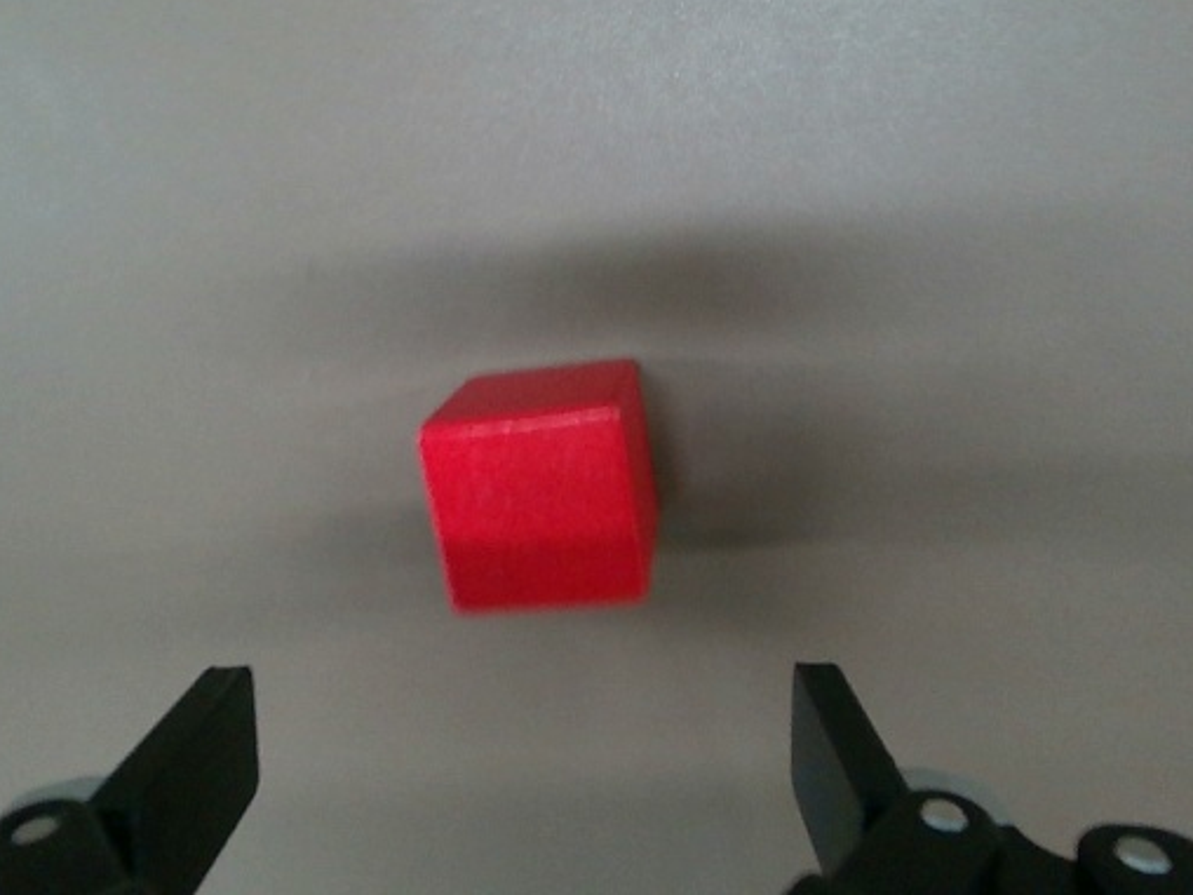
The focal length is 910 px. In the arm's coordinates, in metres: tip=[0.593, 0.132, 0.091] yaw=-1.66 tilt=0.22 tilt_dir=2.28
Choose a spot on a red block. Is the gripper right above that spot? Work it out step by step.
Red block: at (536, 454)
Spot straight below the gripper: (568, 562)
Offset right in the image ≈ -0.006 m
Offset up in the image ≈ 0.027 m
Image right, in the arm's axes = (cos(yaw), sin(yaw)) = (cos(-1.66), sin(-1.66)) = (-0.089, -0.996)
Image up, in the arm's axes = (-sin(yaw), cos(yaw)) = (0.996, -0.089)
Move = offset right × image right + offset up × image up = -0.006 × (-0.089, -0.996) + 0.027 × (0.996, -0.089) = (0.027, 0.004) m
New position = tip + move = (0.593, 0.132) + (0.027, 0.004) = (0.620, 0.136) m
Length of the move = √(0.027² + 0.004²) = 0.027 m
Lined up (within 0.02 m)? 0.027 ≥ 0.02, so no
